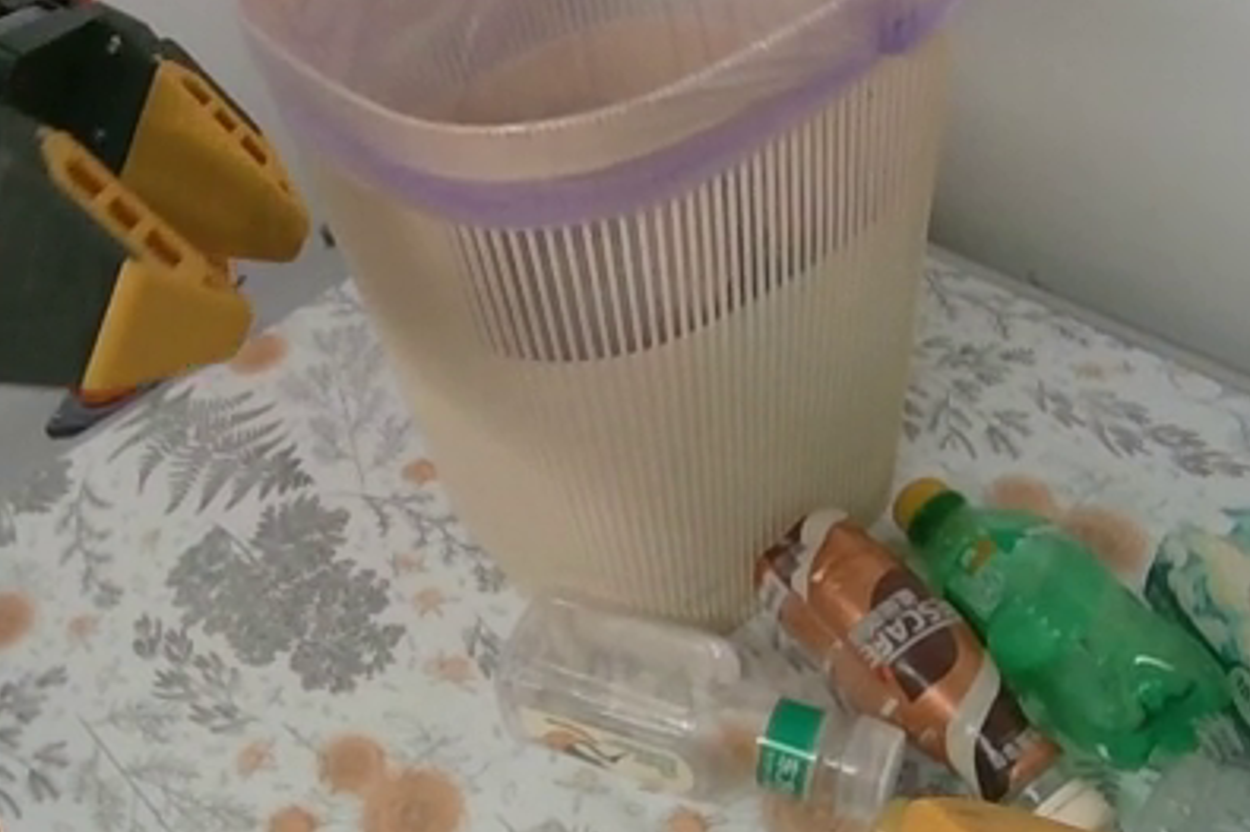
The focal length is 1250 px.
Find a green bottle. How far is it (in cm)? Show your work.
Position in the image: (1131, 691)
Endpoints: (1013, 691), (1110, 574)
Span in pixels = √((1110 - 1013)² + (691 - 574)²) = 152 px
Real span ≈ 6.1 cm
Distance from the camera = focal length · real span / span in pixels = 1250 · 6.1 / 152 = 50.2 cm
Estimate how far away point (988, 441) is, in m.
0.634
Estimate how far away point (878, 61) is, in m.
0.418
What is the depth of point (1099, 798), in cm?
46.1
